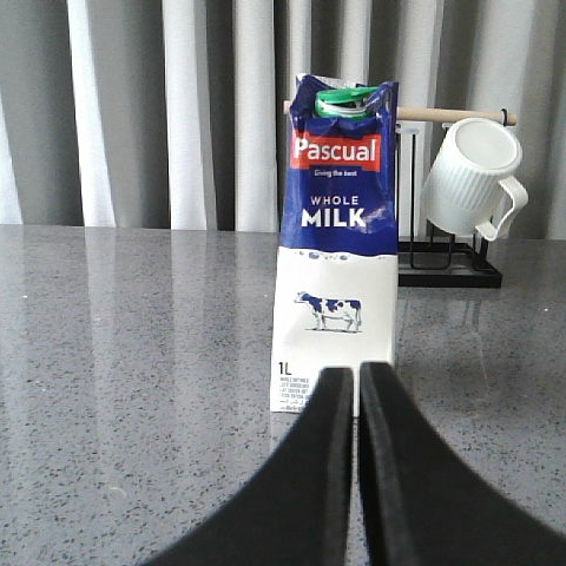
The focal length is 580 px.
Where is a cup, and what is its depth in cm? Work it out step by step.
Location: (469, 179)
Edges: (456, 234), (505, 127)
Apparent span = √((505 − 456)² + (234 − 127)²) = 118 px
Actual span ≈ 11.6 cm
Depth = focal length × actual span ÷ apparent span = 580 × 11.6 ÷ 118 = 57.0 cm
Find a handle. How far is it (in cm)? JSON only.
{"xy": [514, 189], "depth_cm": 54.1}
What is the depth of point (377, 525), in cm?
7.8
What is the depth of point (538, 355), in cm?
46.0
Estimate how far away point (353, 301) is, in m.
0.330
